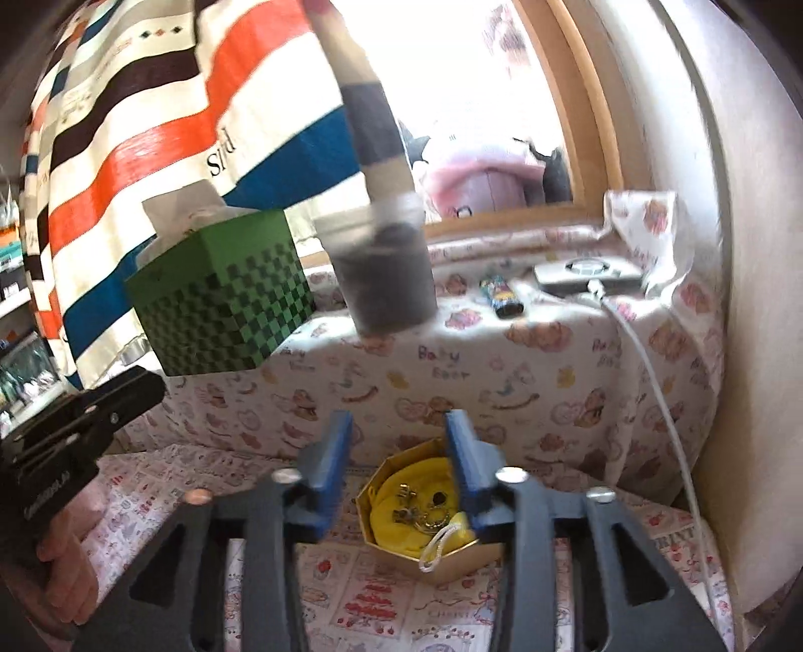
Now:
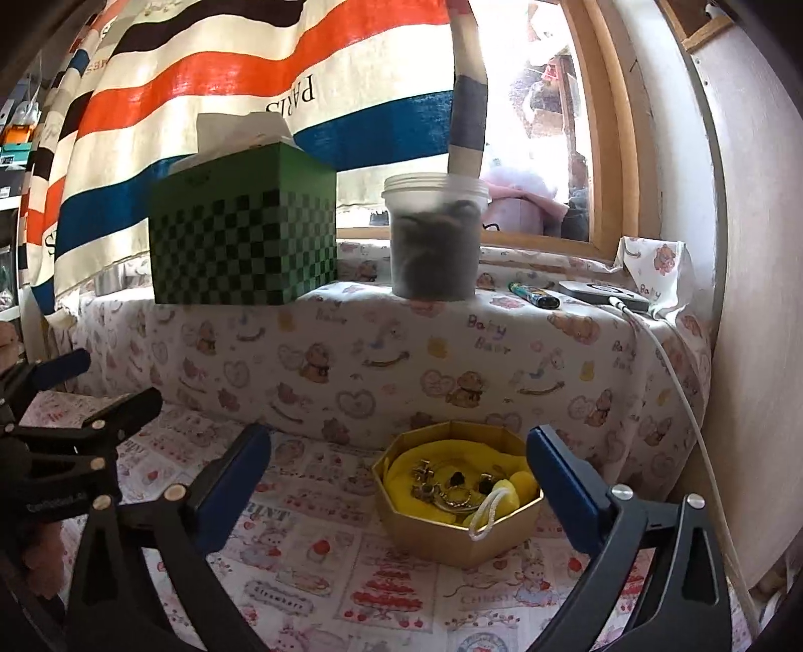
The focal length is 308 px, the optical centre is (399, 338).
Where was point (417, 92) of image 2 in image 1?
[315, 116]
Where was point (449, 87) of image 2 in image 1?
[340, 101]
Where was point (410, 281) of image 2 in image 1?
[362, 318]
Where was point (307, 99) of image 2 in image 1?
[230, 150]
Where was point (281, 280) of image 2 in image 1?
[247, 348]
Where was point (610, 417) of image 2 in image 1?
[605, 414]
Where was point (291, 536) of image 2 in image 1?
[303, 558]
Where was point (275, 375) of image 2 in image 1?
[277, 418]
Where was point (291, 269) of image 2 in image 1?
[254, 333]
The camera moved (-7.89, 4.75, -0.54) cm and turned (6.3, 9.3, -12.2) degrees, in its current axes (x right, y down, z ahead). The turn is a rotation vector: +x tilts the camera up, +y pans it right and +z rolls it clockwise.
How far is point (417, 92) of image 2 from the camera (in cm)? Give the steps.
Match in image 1: (315, 116)
Lens distortion: too large to triangulate
Depth ~ 20.9 cm
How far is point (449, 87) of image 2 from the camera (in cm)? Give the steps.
Match in image 1: (340, 101)
Lens distortion: too large to triangulate
Depth ~ 19.9 cm
